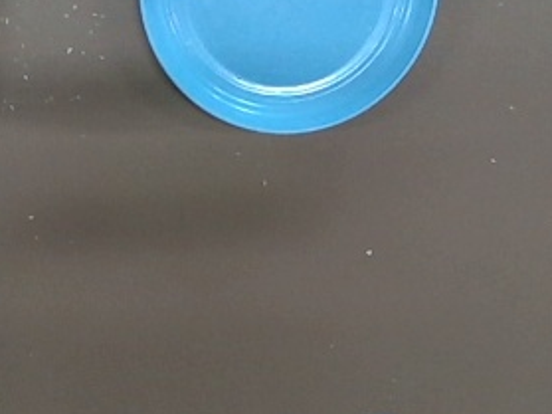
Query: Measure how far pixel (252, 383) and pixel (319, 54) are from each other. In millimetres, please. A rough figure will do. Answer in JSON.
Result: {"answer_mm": 269}
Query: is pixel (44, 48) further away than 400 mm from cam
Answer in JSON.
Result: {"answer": true}
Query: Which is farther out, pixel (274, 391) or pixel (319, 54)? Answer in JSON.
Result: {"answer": "pixel (274, 391)"}
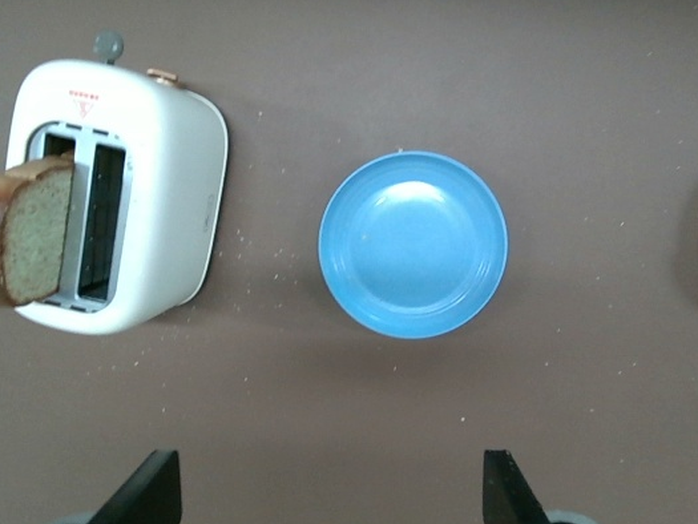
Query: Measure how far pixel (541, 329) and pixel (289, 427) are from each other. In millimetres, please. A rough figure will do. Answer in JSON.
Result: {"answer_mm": 314}
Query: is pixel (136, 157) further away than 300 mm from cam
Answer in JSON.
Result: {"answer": true}
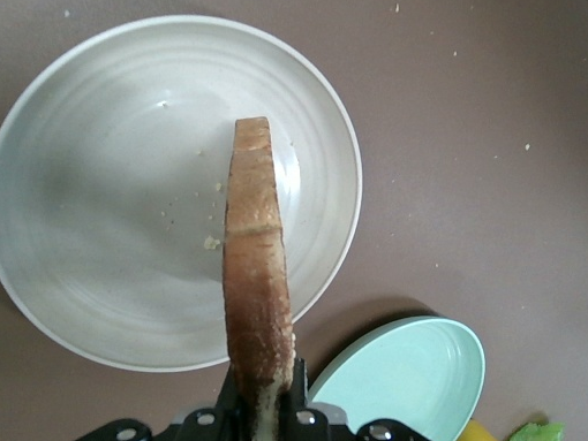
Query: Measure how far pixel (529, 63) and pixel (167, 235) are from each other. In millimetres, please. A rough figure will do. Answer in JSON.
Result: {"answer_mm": 299}
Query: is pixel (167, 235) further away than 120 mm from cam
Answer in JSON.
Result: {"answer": true}
